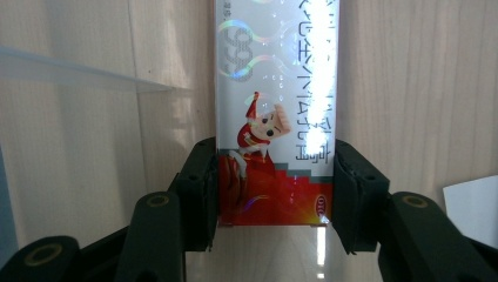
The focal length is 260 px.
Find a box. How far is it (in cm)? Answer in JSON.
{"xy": [277, 34], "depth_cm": 7.9}
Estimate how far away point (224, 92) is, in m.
0.082
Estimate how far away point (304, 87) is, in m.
0.081
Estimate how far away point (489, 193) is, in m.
0.111
